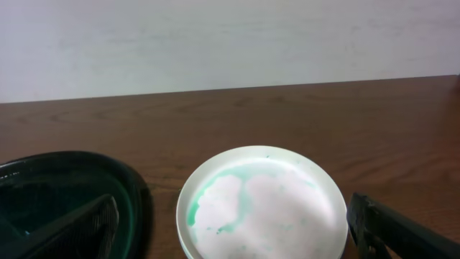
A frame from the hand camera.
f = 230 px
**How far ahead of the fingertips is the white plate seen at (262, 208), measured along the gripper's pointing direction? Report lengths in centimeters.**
approximately 14.3 cm

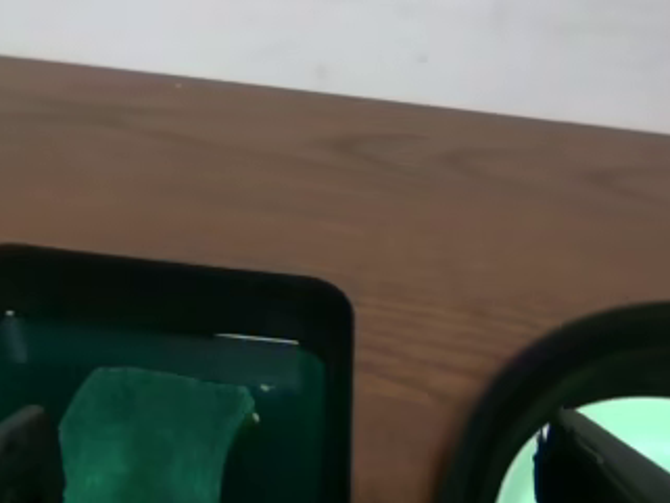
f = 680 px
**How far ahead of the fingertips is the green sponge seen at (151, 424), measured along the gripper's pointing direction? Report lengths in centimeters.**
approximately 11.9 cm

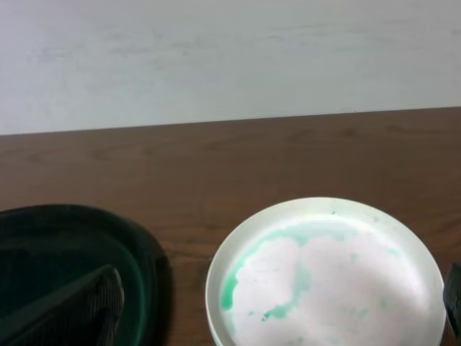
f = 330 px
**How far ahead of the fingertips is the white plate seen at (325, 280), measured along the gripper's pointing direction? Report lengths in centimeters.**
approximately 14.8 cm

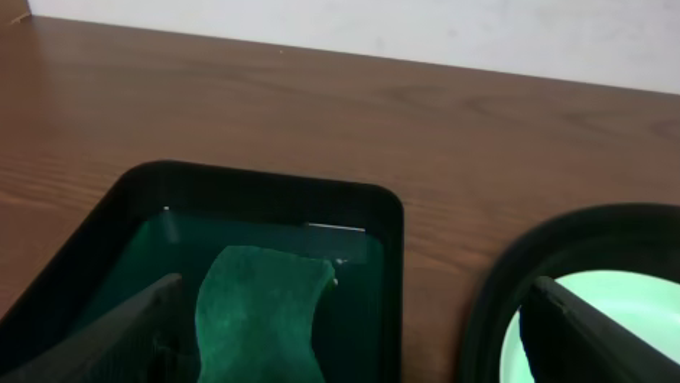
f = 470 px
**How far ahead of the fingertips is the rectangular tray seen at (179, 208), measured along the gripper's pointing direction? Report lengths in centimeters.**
approximately 20.5 cm

